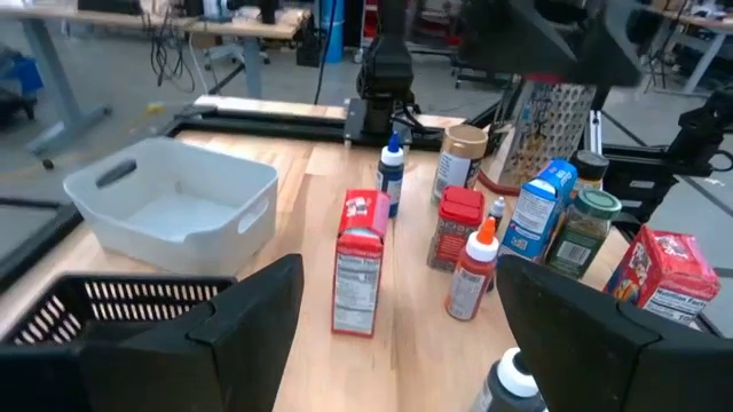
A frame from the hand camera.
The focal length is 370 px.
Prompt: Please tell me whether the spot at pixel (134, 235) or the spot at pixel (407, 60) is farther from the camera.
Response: the spot at pixel (407, 60)

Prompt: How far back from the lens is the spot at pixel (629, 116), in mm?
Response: 3485mm

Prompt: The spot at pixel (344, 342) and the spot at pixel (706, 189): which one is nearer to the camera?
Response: the spot at pixel (344, 342)

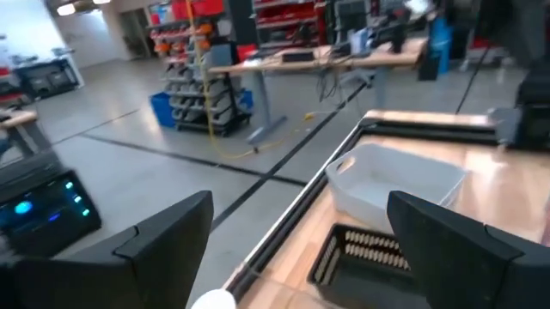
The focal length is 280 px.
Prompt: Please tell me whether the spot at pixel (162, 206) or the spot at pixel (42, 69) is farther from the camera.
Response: the spot at pixel (42, 69)

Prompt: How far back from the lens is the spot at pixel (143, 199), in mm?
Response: 2249mm

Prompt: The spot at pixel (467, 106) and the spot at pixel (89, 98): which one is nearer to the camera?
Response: the spot at pixel (467, 106)

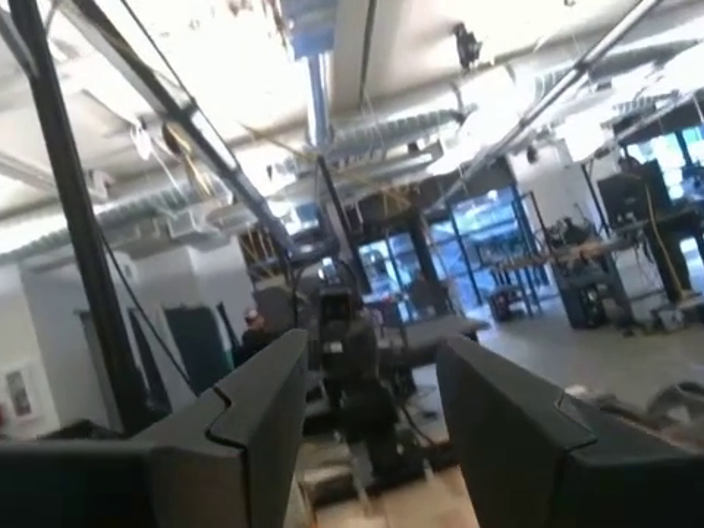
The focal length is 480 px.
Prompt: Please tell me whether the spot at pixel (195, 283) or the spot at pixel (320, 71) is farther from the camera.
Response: the spot at pixel (195, 283)

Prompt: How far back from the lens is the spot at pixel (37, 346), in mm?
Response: 4502mm

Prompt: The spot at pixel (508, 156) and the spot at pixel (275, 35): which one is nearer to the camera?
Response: the spot at pixel (275, 35)

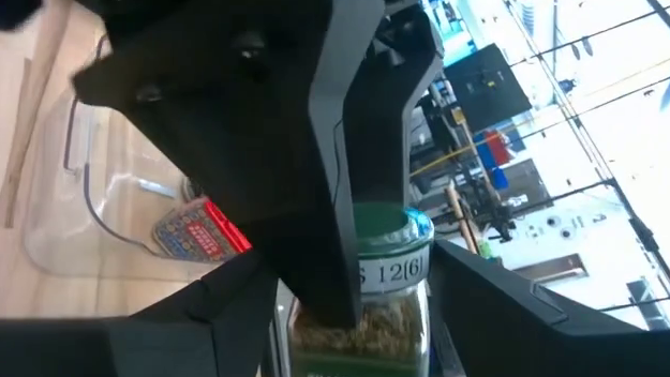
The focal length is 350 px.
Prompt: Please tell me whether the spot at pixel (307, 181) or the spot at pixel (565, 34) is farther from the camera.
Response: the spot at pixel (565, 34)

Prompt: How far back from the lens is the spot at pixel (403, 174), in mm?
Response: 130mm

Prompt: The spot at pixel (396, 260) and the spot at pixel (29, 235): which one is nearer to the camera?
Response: the spot at pixel (396, 260)

